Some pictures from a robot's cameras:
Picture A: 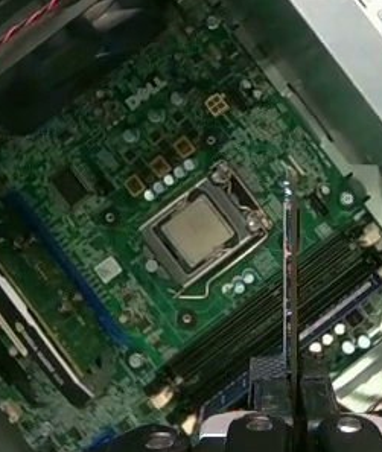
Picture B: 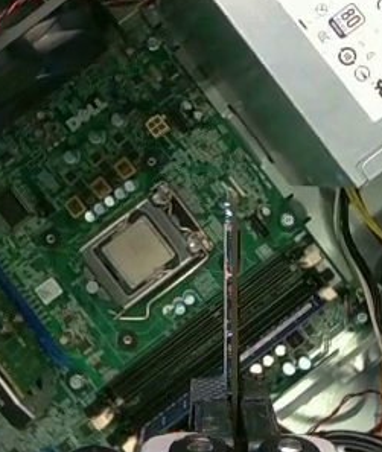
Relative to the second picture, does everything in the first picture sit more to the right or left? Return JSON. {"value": "right"}
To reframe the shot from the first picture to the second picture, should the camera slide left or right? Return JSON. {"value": "right"}
